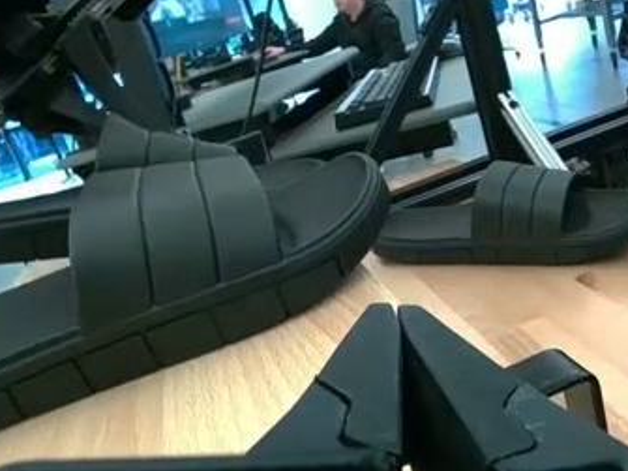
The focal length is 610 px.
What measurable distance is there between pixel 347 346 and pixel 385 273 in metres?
0.514

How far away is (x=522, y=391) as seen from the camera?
0.071 metres

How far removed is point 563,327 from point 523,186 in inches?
5.76

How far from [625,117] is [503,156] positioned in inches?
7.56

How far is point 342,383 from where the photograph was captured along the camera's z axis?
74mm

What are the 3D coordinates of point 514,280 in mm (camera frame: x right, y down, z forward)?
(169, 38, 504)

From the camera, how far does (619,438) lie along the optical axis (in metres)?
0.318

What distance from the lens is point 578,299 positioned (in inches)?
17.60

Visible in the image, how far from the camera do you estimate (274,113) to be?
3.610 feet

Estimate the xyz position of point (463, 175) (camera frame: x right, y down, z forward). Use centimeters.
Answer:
(18.6, -7.4, 74.3)

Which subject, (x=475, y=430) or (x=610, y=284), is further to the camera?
(x=610, y=284)

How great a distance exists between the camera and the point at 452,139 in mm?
890

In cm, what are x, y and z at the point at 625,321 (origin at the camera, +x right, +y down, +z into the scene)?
(21.3, 5.9, 40.5)

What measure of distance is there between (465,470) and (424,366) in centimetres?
1.7

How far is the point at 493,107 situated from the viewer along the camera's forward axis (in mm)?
686

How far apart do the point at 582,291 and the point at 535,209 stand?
0.269 ft

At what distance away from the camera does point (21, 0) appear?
35.6 centimetres

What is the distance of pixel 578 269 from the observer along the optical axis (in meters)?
0.486

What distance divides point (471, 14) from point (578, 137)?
21.1 cm
